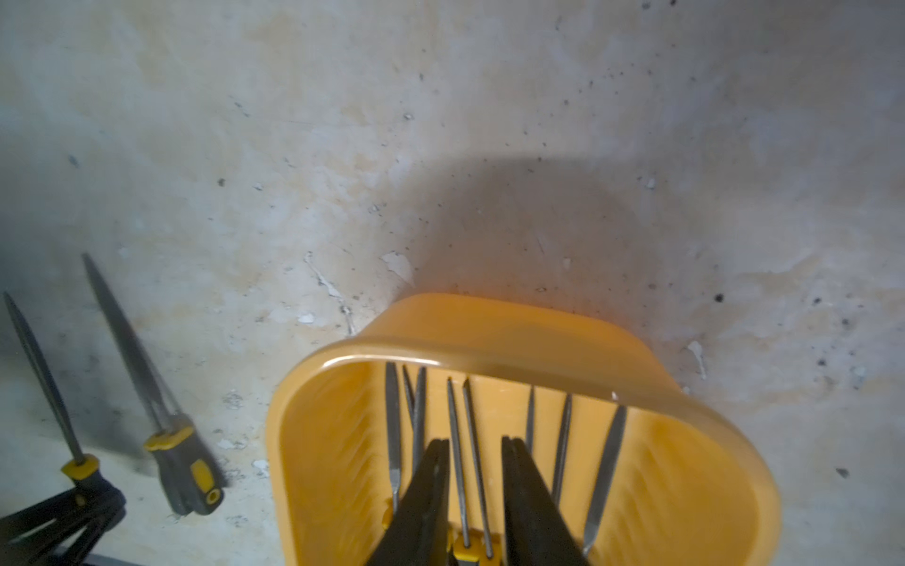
Does the TCP fall short of the black-and-yellow handle seen at (190, 474) after 11 centimeters along its heading? Answer: no
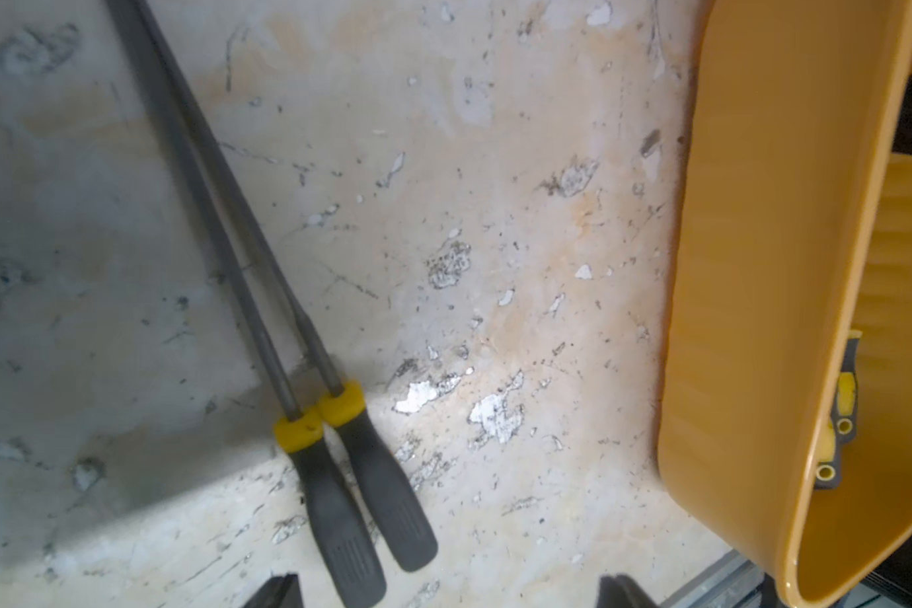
Does the TCP fall short of the black-and-yellow handle seen at (392, 502) after 4.8 centimeters along its heading? Answer: no
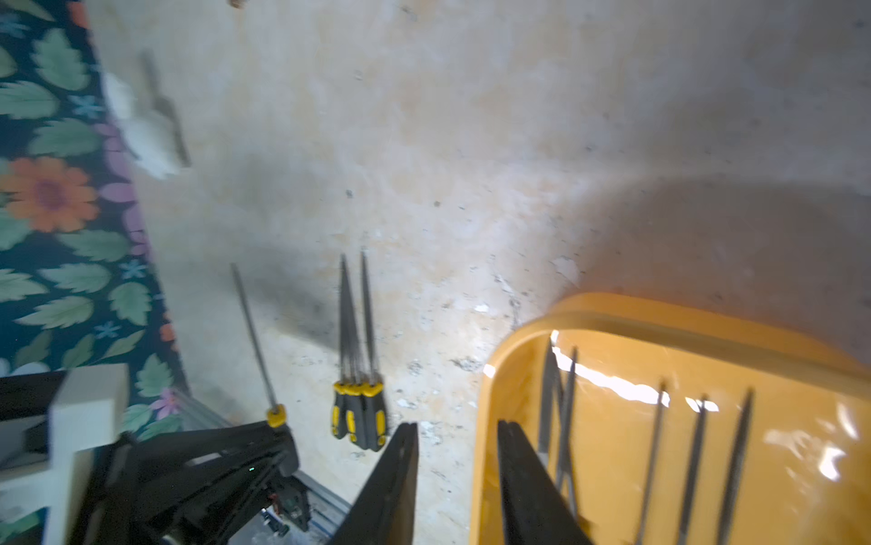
Does the TCP fall short of the black-and-yellow handle seen at (337, 418) after 9 centimeters along its heading? Answer: yes
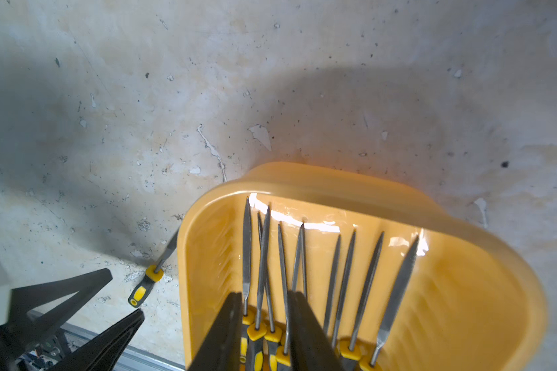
Does the TCP fall short of the black-and-yellow handle seen at (152, 277) after 4.3 centimeters along its heading? Answer: yes
